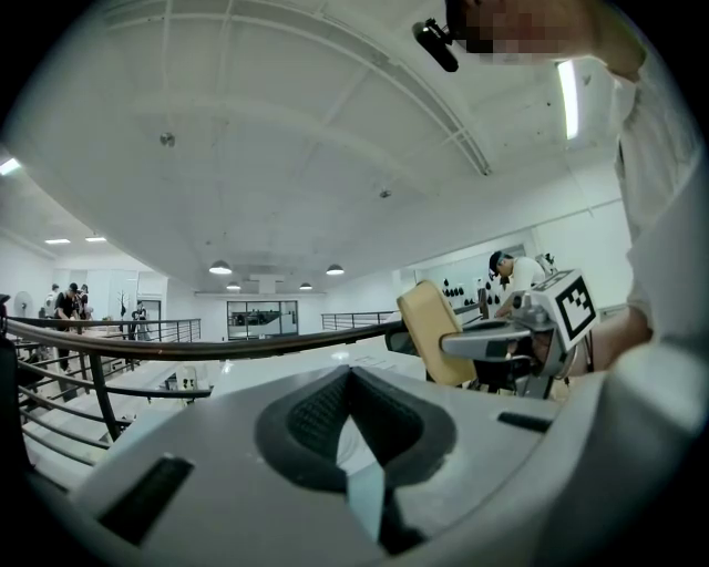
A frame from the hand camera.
Depth comparison between the surface at (223, 164) and the surface at (381, 287): which is farther? Answer: the surface at (381, 287)
Depth comparison between the surface at (218, 186) and the surface at (201, 256): which is farther? Answer: the surface at (201, 256)
Depth comparison between the surface at (276, 219) and the surface at (466, 277): which is farther? Answer: the surface at (466, 277)
From the camera, how far is the surface at (423, 144) in m? A rough figure will do. Answer: 2.1 m
Now find how far the surface at (381, 287) is from the surface at (218, 186). Use m. A rough figure will do. Answer: 5.0 m
